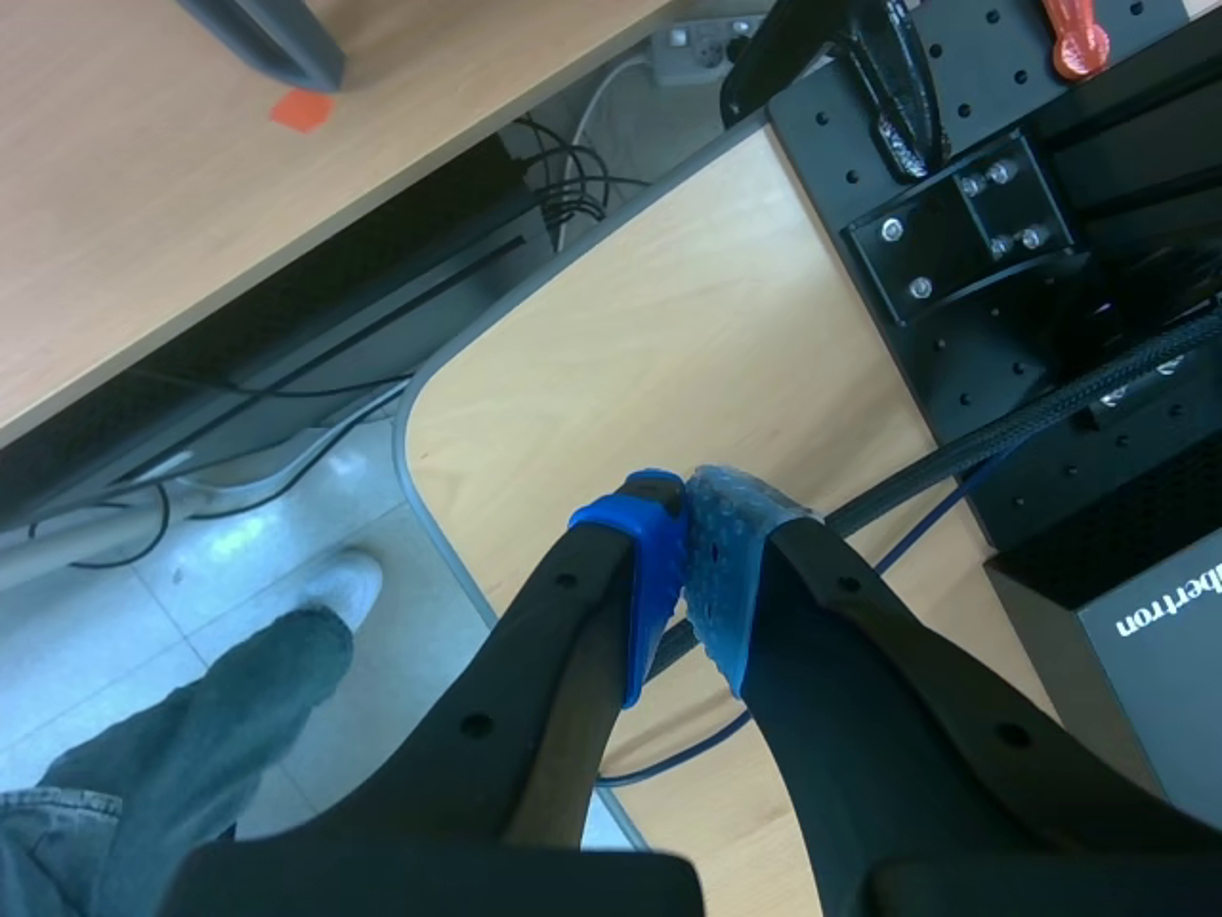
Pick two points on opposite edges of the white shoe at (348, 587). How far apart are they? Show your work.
Real span ≈ 9.6 cm
Edges: (315, 572), (374, 599)
Apparent span = √((374 − 315)² + (599 − 572)²) = 65 px
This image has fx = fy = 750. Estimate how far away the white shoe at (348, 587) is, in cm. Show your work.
Distance from the camera = focal length × real span ÷ apparent span = 750 × 9.6 ÷ 65 = 110.8 cm
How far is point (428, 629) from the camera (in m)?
1.174
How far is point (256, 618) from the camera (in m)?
1.162
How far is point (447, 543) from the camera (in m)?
0.377
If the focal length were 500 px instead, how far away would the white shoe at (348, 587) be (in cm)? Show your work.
Distance from the camera = focal length × real span ÷ apparent span = 500 × 9.6 ÷ 65 = 73.8 cm
